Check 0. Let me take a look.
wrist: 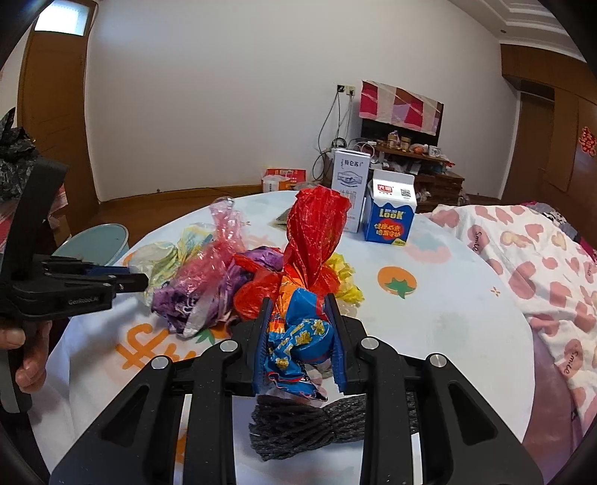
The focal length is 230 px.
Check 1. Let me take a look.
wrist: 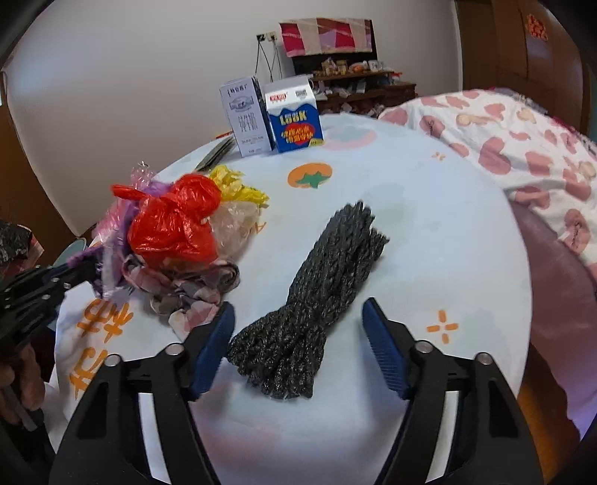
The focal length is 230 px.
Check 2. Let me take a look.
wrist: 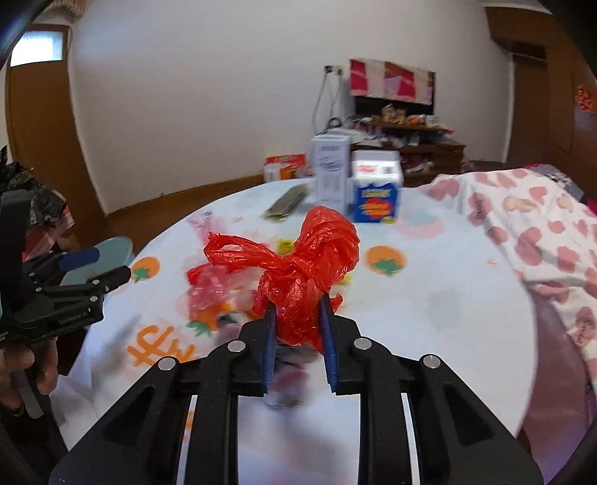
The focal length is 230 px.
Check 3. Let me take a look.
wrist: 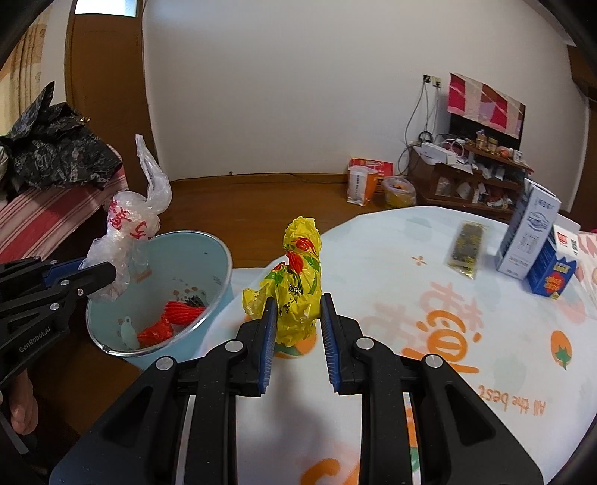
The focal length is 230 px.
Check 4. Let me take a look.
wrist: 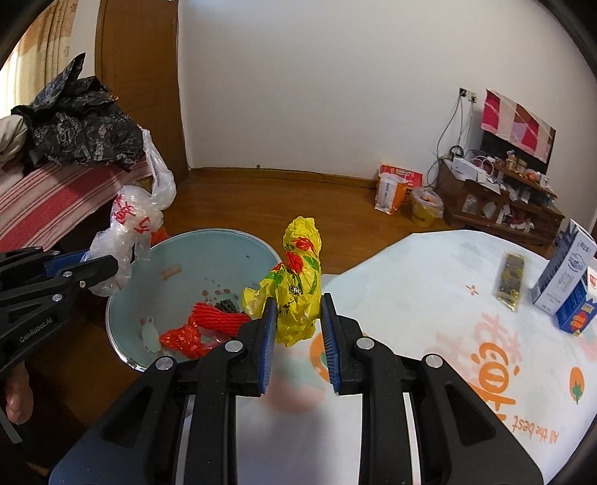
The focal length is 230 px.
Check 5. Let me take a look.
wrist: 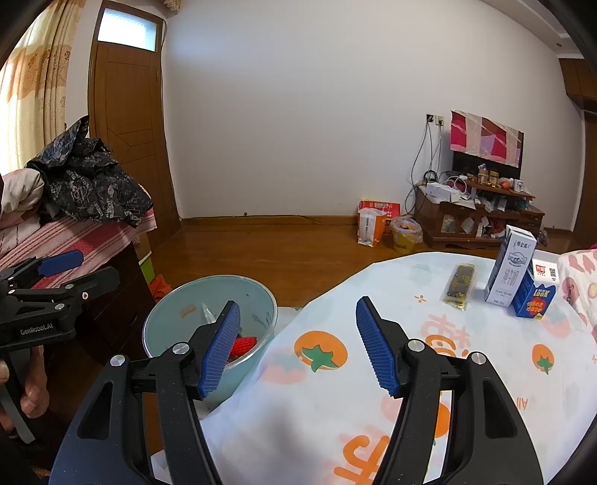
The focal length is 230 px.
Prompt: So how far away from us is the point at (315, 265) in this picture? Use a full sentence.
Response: The point at (315, 265) lies at roughly 1556 mm from the camera.

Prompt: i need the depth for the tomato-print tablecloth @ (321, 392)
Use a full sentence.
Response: From where the picture was taken, the tomato-print tablecloth @ (321, 392) is about 196 mm away.

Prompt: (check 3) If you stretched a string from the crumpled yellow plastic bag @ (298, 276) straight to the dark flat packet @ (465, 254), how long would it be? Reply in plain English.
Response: Straight-line distance, the crumpled yellow plastic bag @ (298, 276) to the dark flat packet @ (465, 254): 236 mm.

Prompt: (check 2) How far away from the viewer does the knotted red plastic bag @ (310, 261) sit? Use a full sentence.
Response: From where the picture was taken, the knotted red plastic bag @ (310, 261) is about 125 mm away.

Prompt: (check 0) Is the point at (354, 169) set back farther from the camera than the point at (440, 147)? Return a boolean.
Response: False

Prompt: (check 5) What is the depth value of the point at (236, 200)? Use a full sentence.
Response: The depth at the point at (236, 200) is 2160 mm.

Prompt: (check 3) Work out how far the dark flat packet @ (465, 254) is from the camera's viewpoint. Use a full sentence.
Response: The camera is separated from the dark flat packet @ (465, 254) by 237 mm.

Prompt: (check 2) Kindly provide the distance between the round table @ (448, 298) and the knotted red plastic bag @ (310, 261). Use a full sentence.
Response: The real-world distance between the round table @ (448, 298) and the knotted red plastic bag @ (310, 261) is approximately 194 mm.

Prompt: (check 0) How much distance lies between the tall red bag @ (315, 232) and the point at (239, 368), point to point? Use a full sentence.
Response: Taking depth into account, the tall red bag @ (315, 232) and the point at (239, 368) are 96 mm apart.

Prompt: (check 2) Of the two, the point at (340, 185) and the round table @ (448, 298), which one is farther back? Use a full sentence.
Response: Between the point at (340, 185) and the round table @ (448, 298), the one lying at greater depth is the point at (340, 185).

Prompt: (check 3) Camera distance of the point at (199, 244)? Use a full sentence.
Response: From the lens, the point at (199, 244) is about 333 mm away.

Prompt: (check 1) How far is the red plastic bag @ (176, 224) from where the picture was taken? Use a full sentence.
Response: Looking through the camera, the red plastic bag @ (176, 224) is about 140 mm away.

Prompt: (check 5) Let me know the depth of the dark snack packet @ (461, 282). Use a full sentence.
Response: The distance from the camera to the dark snack packet @ (461, 282) is 314 mm.

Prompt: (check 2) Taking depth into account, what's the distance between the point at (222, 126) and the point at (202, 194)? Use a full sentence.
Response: The 3D distance between the point at (222, 126) and the point at (202, 194) comes to 671 mm.

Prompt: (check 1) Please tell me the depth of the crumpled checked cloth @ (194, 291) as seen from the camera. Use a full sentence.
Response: The camera sees the crumpled checked cloth @ (194, 291) at a depth of 145 mm.

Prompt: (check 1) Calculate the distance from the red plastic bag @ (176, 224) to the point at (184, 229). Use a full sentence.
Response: Measured point to point, the red plastic bag @ (176, 224) and the point at (184, 229) are 7 mm apart.

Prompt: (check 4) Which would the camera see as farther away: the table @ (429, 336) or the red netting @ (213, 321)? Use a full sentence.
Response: Between the table @ (429, 336) and the red netting @ (213, 321), the more distant from the lens is the red netting.

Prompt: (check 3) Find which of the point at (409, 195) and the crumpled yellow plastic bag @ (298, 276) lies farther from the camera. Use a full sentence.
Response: Of the two, the point at (409, 195) and the crumpled yellow plastic bag @ (298, 276), the farther is the point at (409, 195).

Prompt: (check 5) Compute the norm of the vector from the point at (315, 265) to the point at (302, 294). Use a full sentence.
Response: The distance of the point at (315, 265) from the point at (302, 294) is about 312 mm.

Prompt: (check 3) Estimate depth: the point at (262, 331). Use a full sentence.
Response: From where the picture was taken, the point at (262, 331) is about 90 mm away.

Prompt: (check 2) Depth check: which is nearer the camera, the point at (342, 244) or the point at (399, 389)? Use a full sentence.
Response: Between the point at (399, 389) and the point at (342, 244), the nearer to the camera turns out to be the point at (399, 389).

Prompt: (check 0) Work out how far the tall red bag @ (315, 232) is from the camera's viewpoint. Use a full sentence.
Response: The tall red bag @ (315, 232) sits 144 mm from the camera.

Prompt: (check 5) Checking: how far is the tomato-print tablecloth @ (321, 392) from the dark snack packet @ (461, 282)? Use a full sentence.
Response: The vector from the tomato-print tablecloth @ (321, 392) to the dark snack packet @ (461, 282) has a length of 295 mm.

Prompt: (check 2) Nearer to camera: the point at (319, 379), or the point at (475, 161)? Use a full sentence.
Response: Measured from the camera, the closer of the point at (319, 379) and the point at (475, 161) is the point at (319, 379).

